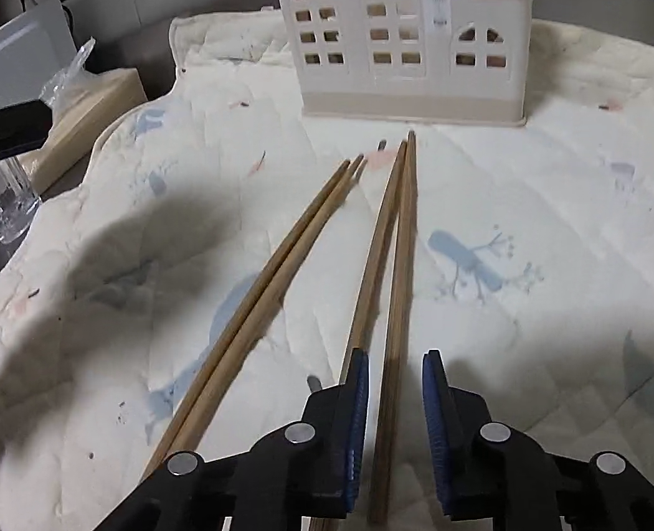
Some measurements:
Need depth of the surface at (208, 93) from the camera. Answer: 41.2 cm
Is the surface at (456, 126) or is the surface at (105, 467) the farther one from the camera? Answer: the surface at (456, 126)
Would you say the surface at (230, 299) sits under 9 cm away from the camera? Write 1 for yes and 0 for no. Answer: 0
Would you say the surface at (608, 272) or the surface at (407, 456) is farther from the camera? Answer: the surface at (608, 272)
